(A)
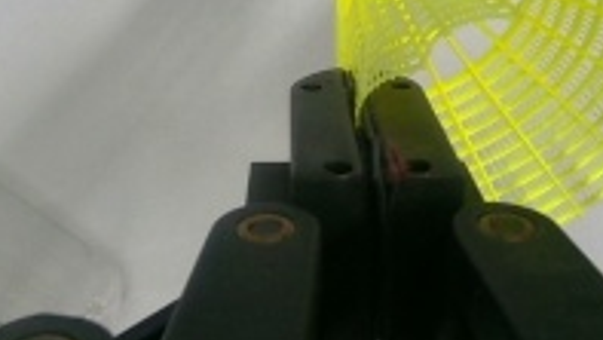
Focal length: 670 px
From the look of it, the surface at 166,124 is 179 millimeters from the camera.
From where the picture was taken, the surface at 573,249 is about 75 millimeters away.
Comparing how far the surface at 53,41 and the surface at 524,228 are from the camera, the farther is the surface at 53,41.
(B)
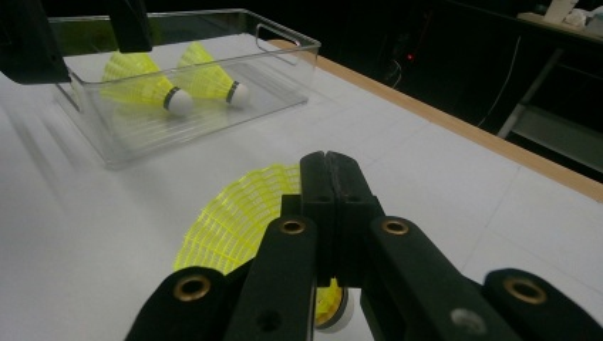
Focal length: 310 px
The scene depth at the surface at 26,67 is 125 millimeters.
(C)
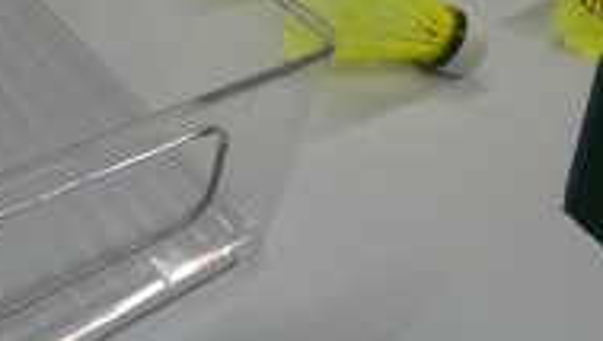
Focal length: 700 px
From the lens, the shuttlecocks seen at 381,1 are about 273 millimeters away.
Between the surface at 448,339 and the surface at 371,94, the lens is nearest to the surface at 448,339.
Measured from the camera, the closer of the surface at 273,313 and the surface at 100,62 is the surface at 273,313.
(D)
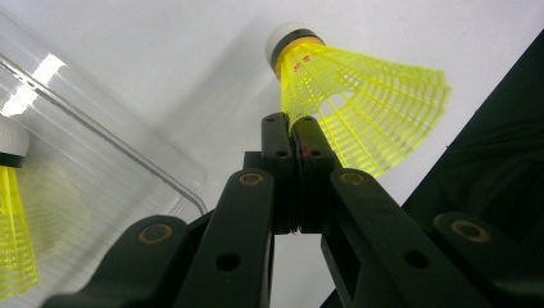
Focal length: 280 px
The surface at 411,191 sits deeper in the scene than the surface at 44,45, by 70 millimeters.
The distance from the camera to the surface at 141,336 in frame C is 183 millimeters.
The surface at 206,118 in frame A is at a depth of 181 millimeters.
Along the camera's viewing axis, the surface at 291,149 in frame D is 94 millimeters out.
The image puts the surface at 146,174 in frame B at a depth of 260 millimeters.
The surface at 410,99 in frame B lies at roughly 515 millimeters from the camera.
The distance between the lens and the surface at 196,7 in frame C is 199 millimeters.
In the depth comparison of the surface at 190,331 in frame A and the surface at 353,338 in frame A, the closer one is the surface at 190,331 in frame A.
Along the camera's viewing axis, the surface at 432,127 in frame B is 411 millimeters out.
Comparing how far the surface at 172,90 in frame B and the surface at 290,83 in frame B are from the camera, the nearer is the surface at 172,90 in frame B.
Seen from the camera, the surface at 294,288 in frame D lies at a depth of 203 millimeters.
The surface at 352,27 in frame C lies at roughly 278 millimeters from the camera.
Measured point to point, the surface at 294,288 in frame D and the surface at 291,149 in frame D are 148 millimeters apart.
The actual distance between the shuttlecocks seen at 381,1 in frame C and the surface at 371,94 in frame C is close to 38 millimeters.
